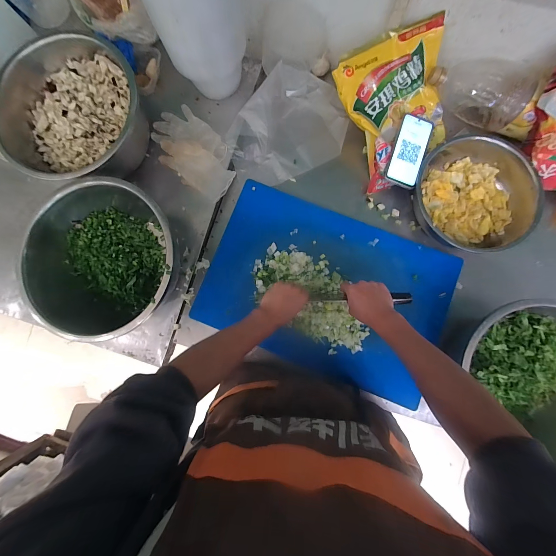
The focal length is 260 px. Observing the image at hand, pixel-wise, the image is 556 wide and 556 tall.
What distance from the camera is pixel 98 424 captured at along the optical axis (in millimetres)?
251

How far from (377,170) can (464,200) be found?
227 millimetres

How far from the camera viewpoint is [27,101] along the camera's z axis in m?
0.604

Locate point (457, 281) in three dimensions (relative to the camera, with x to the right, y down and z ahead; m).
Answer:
(0.422, 0.008, 0.603)

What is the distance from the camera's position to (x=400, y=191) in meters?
0.632

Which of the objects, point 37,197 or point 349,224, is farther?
point 37,197

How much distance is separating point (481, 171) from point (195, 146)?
2.222ft

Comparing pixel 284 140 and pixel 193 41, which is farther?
pixel 284 140

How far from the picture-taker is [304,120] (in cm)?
65.6

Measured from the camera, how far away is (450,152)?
2.061 feet

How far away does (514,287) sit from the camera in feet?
2.028

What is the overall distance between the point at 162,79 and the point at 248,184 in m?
0.354

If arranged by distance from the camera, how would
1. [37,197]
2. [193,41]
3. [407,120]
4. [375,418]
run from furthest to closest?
[37,197]
[407,120]
[193,41]
[375,418]

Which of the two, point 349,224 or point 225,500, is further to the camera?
point 349,224

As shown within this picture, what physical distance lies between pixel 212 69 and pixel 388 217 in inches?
20.36

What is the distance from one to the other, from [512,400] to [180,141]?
2.982ft

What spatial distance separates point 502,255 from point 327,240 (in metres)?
0.425

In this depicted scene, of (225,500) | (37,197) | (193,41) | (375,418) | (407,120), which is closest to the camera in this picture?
(225,500)

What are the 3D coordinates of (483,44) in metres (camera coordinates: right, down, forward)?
(0.433, -0.491, 0.541)

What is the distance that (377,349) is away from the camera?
564 millimetres

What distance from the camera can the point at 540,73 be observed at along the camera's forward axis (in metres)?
0.523

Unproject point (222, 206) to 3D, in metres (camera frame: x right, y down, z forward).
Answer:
(-0.140, -0.180, 0.649)

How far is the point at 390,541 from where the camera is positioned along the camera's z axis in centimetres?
16.4
